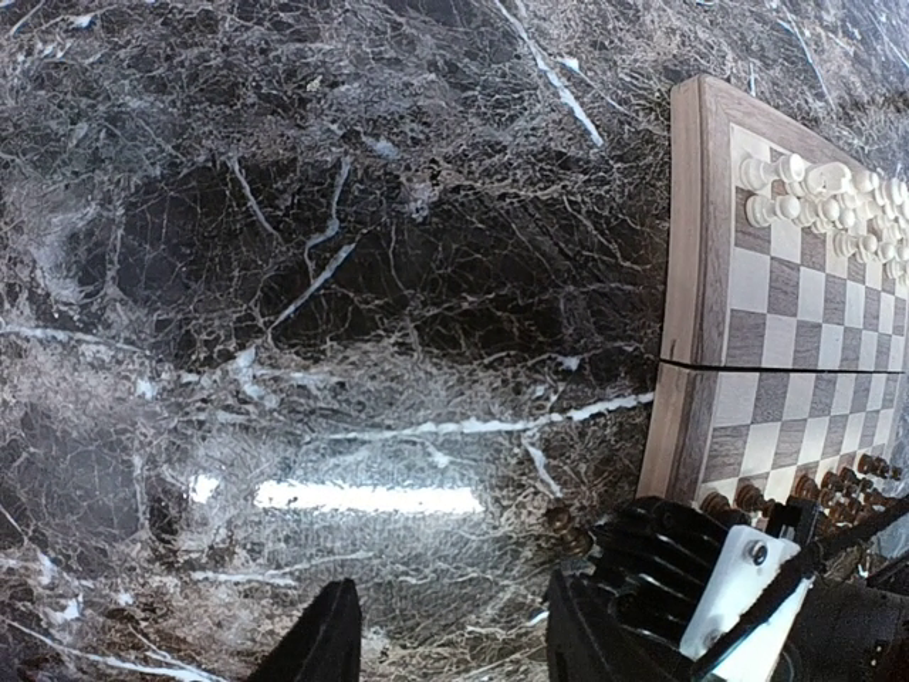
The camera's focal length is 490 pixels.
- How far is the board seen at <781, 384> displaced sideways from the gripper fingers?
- Right 0.182 m
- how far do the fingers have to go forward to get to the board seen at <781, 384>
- 0.132 m
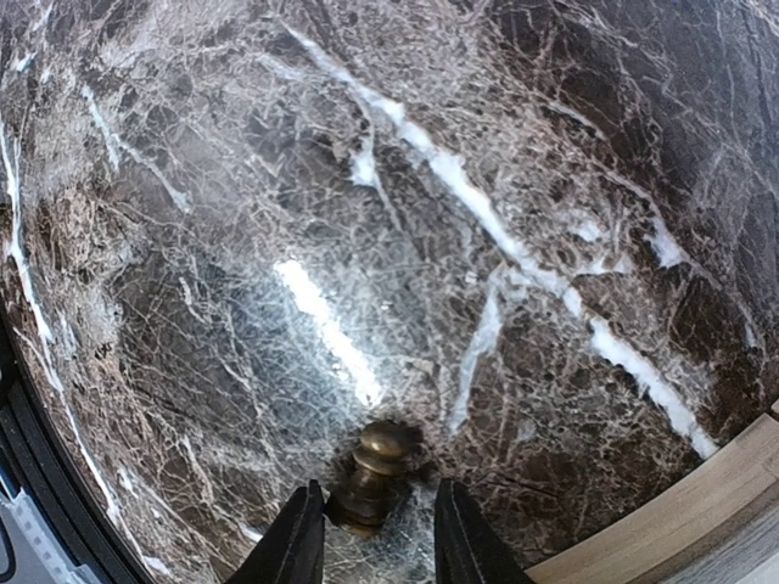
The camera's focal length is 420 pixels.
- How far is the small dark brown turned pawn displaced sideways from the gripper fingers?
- Left 0.005 m
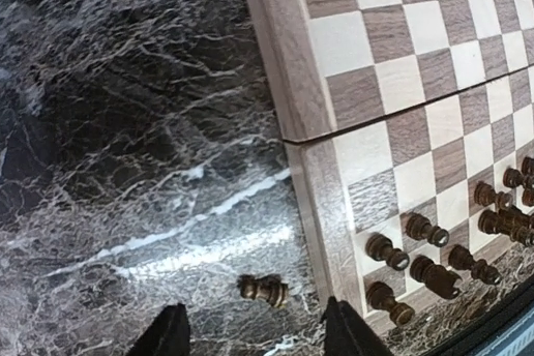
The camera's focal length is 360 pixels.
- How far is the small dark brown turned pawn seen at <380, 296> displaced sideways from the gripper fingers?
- Right 0.076 m
